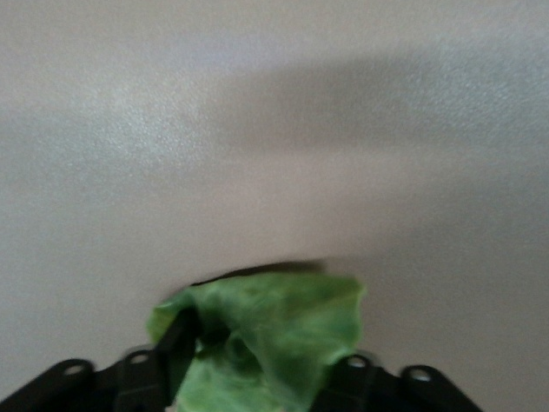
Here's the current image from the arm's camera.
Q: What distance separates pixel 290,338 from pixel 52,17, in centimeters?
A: Looks like 15.0 centimeters.
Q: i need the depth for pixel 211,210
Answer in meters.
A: The depth is 0.145 meters.
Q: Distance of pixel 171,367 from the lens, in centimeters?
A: It's about 12.2 centimeters away.
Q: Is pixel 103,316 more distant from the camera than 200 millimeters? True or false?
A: False
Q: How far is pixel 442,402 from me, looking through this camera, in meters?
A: I'd estimate 0.092 meters.
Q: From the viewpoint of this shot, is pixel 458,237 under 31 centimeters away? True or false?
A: True
